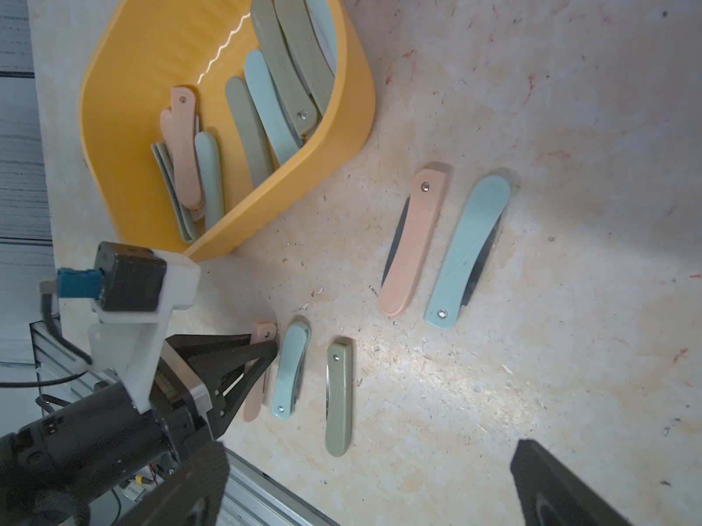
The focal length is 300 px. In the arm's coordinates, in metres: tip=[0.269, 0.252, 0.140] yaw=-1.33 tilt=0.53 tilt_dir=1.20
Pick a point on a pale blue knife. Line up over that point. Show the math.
Pale blue knife: pixel (464, 259)
Where the gripper would land: (451, 329)
Gap right in the picture ≈ 0.006 m
Gap up in the picture ≈ 0.045 m
Picture right, in the arm's axes = (cos(yaw), sin(yaw)) = (cos(-1.33), sin(-1.33)) = (0.238, -0.971)
Picture up, in the arm's axes = (-sin(yaw), cos(yaw)) = (0.971, 0.238)
Move = gap right × picture right + gap up × picture up = 0.006 × (0.238, -0.971) + 0.045 × (0.971, 0.238) = (0.045, 0.005) m
New position = tip + move = (0.269, 0.252) + (0.045, 0.005) = (0.314, 0.257) m
Distance to move = √(0.045² + 0.005²) = 0.045 m
Lined up already (within 0.02 m)? 0.045 ≥ 0.02, so no
